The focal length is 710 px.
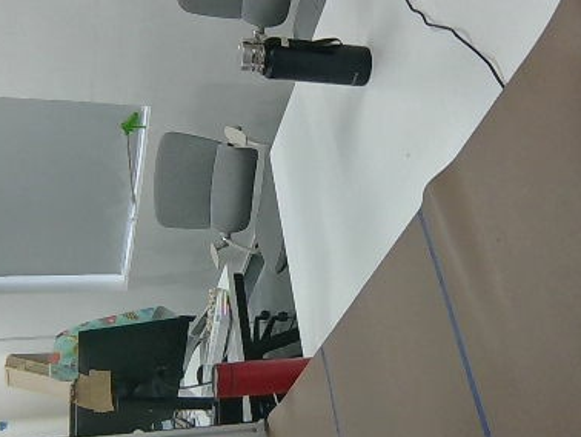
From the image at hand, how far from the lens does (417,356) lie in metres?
0.840

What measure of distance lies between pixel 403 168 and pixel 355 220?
0.211 metres

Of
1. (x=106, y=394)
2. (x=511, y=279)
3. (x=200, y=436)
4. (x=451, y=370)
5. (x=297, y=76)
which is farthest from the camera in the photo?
(x=106, y=394)

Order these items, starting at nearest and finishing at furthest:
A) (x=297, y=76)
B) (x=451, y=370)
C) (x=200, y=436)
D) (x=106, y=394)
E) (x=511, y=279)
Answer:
(x=511, y=279)
(x=451, y=370)
(x=297, y=76)
(x=200, y=436)
(x=106, y=394)

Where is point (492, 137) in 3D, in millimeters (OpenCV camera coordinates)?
(197, -79, 683)

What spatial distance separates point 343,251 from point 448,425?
1.979 feet

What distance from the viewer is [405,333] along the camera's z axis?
871 millimetres

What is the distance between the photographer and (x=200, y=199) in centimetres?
318.4

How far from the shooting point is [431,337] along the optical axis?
31.78 inches

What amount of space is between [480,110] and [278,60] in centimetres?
40.4

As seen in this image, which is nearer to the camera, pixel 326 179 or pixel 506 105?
pixel 506 105

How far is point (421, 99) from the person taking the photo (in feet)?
3.432

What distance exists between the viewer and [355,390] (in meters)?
1.022

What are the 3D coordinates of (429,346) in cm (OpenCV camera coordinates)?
(15.9, 14.7, 81.1)

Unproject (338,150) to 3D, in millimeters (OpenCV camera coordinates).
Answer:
(94, -133, 1372)

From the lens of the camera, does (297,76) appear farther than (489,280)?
Yes

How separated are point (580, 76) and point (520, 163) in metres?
0.106

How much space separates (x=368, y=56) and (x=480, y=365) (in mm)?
673

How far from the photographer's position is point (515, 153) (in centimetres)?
64.8

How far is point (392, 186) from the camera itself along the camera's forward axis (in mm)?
1144

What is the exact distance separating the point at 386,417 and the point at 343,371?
0.157 meters

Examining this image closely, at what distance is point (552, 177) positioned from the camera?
59.8 centimetres

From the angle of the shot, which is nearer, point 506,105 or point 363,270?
point 506,105
